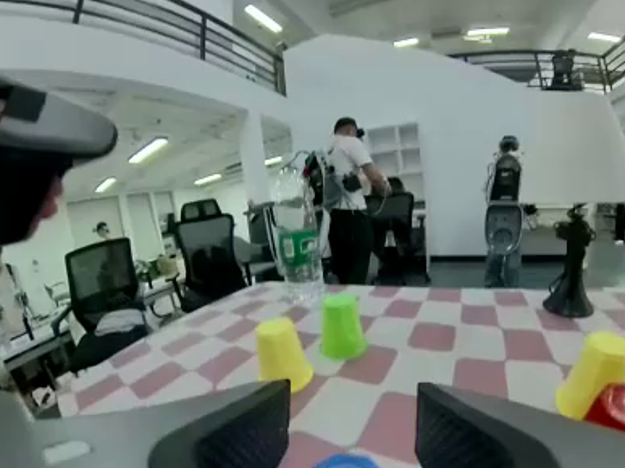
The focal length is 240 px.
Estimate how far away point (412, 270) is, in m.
2.827
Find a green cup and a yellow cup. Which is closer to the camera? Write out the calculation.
Green cup: pixel (343, 328), depth ≈ 31.8 cm
Yellow cup: pixel (281, 357), depth ≈ 26.4 cm
Depths: 26.4 < 31.8
Closer to the camera: yellow cup
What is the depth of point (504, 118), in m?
2.323
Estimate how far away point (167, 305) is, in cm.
221.5
